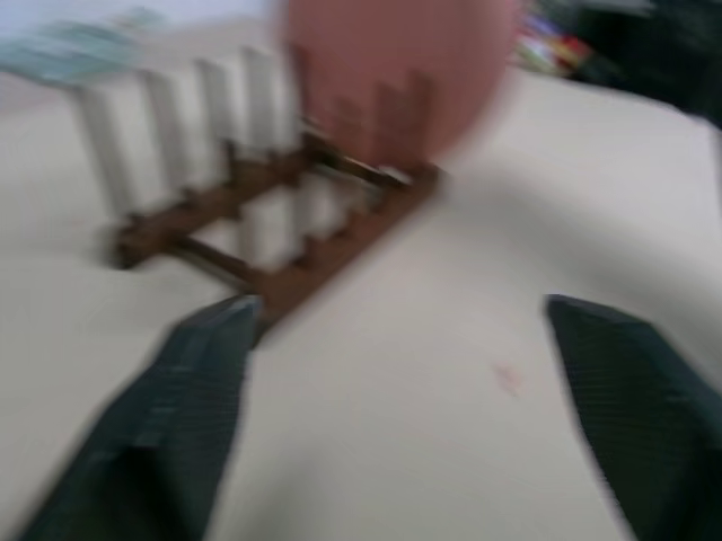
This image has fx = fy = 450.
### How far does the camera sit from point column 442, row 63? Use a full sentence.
From the lens, point column 442, row 63 is about 0.26 m away.

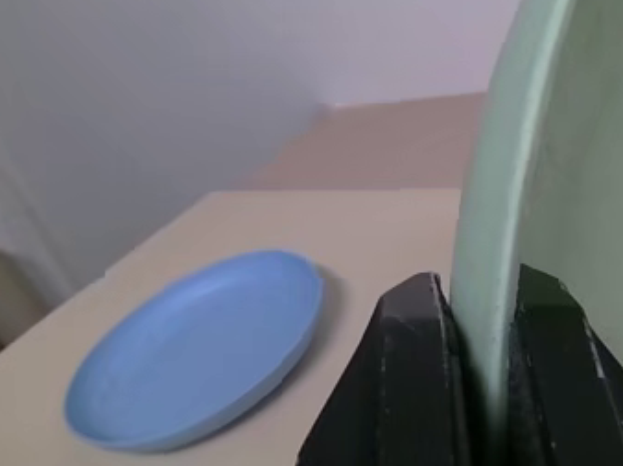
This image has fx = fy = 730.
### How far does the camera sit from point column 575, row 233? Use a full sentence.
From the lens, point column 575, row 233 is about 0.11 m away.

